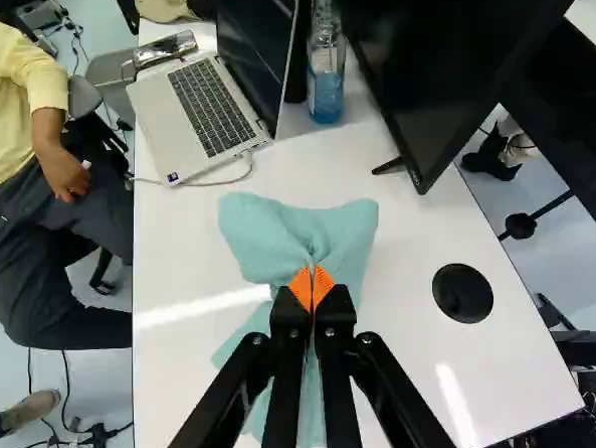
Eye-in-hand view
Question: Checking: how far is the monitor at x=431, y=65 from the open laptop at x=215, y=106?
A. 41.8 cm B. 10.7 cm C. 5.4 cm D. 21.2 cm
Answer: A

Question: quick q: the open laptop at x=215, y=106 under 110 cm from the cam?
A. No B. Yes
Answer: B

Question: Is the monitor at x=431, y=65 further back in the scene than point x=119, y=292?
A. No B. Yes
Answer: A

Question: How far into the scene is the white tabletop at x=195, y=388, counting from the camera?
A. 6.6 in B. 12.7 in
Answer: B

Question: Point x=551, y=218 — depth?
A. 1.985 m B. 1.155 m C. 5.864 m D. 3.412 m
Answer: B

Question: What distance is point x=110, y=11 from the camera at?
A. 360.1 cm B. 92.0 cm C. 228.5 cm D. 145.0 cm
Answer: C

